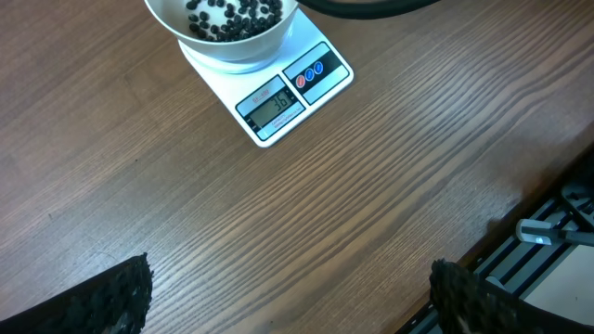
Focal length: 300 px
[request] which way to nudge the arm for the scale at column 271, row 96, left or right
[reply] left
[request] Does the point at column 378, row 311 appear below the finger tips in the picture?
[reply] yes
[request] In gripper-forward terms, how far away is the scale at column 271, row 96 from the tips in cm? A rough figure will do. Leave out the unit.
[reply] 29
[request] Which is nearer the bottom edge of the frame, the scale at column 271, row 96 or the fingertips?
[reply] the fingertips
